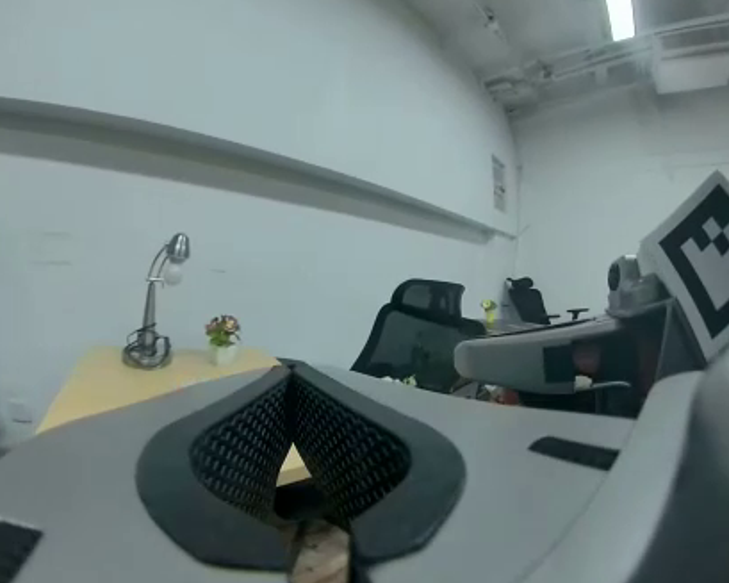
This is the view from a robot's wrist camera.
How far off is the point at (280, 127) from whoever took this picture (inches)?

36.7 inches

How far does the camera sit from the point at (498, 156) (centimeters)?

272.8 centimeters

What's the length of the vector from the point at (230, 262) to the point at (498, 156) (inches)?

118.0 inches

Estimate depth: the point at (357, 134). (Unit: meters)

1.241 meters

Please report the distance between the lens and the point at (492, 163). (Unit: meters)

2.612 meters

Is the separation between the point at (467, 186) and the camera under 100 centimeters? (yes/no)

no

